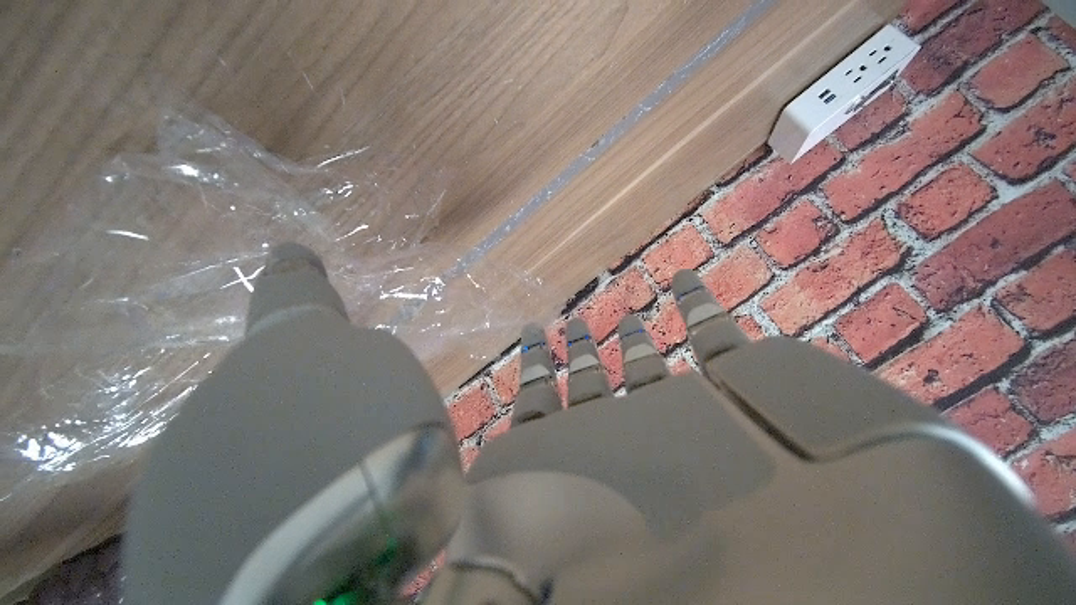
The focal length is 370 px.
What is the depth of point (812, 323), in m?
0.48
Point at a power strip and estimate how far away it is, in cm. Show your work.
Pixel: (849, 76)
Endpoints: (825, 72), (855, 108)
Span in the image = √((855 - 825)² + (108 - 72)²) = 47 px
True span ≈ 5.2 cm
Distance from the camera = focal length · true span / span in the image = 370 · 5.2 / 47 = 40.9 cm
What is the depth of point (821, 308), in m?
0.48
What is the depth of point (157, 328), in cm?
20.3
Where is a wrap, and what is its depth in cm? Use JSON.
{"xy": [185, 252], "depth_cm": 18.1}
